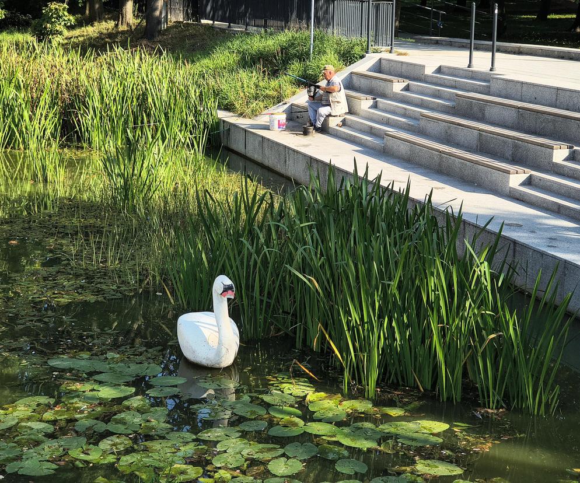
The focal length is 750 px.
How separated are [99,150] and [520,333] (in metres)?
8.16

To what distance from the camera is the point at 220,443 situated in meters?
4.00

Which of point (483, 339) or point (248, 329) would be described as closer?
point (483, 339)

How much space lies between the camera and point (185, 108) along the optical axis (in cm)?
1143

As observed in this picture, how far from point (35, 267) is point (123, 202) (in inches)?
66.6

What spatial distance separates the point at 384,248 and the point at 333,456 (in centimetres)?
156

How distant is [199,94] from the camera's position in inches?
535

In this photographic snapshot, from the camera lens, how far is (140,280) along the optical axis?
6652 millimetres

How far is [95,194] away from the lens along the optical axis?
9172 mm

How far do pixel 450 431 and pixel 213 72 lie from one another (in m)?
13.8

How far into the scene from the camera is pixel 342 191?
5820 mm

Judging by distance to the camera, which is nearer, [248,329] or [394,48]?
[248,329]

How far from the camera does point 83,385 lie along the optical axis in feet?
15.3

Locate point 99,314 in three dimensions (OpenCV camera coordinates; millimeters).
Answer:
(-1512, 581, 5914)

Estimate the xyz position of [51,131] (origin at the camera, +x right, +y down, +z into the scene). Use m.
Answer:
(-3.68, -1.69, 11.46)

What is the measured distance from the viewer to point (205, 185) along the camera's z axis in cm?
904

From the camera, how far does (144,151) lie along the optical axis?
8.43 m

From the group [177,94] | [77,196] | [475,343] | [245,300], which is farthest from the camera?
[177,94]

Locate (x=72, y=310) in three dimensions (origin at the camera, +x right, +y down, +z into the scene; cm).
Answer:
(-173, 55, 594)

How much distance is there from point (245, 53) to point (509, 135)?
9348mm

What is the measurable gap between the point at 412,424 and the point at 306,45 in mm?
13661

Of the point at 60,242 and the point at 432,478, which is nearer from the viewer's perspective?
the point at 432,478

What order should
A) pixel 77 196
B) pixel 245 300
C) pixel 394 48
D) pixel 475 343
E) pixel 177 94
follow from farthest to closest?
1. pixel 394 48
2. pixel 177 94
3. pixel 77 196
4. pixel 245 300
5. pixel 475 343
